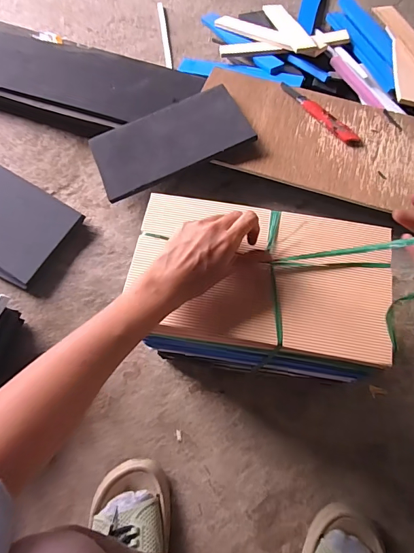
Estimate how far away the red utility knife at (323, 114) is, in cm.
74.3
